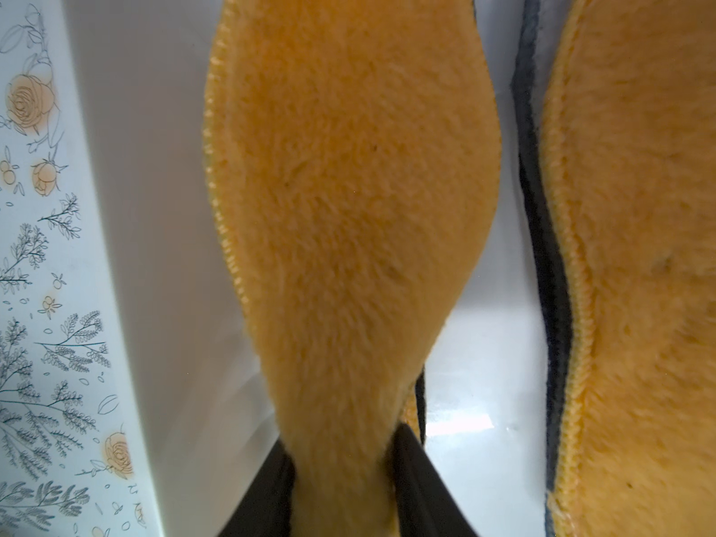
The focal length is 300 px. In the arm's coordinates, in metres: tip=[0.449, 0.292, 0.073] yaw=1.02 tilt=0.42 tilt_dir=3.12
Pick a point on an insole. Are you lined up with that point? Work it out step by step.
Insole: at (656, 121)
Going straight down, the gripper lands at: (360, 391)
Error right in the picture ≈ 0.089 m
Error up in the picture ≈ 0.094 m
Picture right, in the arm's axes = (cos(yaw), sin(yaw)) = (cos(1.02), sin(1.02)) = (0.523, 0.852)
Picture up, in the arm's axes = (-sin(yaw), cos(yaw)) = (-0.852, 0.523)
Move = error right * picture right + error up * picture up = 0.089 * (0.523, 0.852) + 0.094 * (-0.852, 0.523) = (-0.034, 0.125) m
New position = tip + move = (0.449, 0.292) + (-0.034, 0.125) = (0.415, 0.417) m
Length of the move = sqrt((-0.034)^2 + 0.125^2) = 0.130 m
Lined up (within 0.02 m)? 0.130 >= 0.02, so no
